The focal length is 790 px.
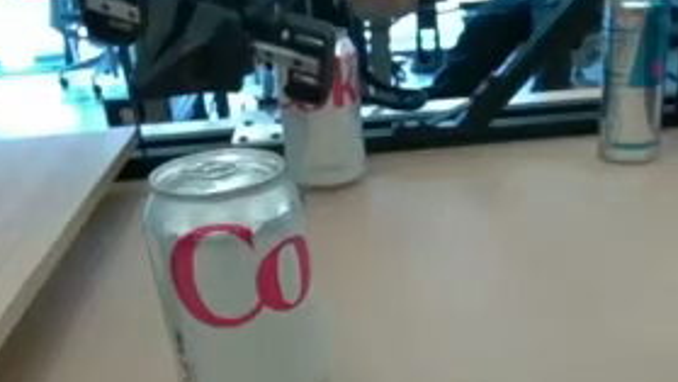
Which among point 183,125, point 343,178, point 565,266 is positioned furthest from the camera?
point 183,125

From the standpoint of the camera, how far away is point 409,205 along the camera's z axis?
619 mm

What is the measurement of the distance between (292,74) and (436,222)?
14.6 centimetres

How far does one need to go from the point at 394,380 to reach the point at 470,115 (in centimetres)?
44.1

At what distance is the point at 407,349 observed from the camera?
41.0 cm

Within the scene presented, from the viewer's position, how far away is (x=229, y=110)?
2.635ft

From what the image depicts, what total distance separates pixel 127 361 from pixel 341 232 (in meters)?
0.203

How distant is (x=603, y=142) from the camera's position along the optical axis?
702mm

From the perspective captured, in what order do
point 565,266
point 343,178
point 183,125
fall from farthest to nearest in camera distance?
1. point 183,125
2. point 343,178
3. point 565,266

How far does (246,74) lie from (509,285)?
225 millimetres

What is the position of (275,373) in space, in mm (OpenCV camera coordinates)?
(-27, 79, 339)

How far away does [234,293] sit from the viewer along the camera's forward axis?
1.056ft

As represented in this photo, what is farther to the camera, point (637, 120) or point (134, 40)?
point (637, 120)

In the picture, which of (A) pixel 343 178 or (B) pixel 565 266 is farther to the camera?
(A) pixel 343 178

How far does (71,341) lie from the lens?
0.448 metres

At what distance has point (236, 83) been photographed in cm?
54.8

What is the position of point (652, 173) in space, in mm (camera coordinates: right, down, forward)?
(264, -15, 646)

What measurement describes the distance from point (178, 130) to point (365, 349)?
0.425 m

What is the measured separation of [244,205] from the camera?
0.317 m

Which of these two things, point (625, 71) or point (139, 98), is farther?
point (625, 71)

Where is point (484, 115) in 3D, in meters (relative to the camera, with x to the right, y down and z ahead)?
(0.145, -0.073, 0.782)

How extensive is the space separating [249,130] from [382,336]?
38.2 centimetres

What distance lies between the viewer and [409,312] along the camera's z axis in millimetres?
448
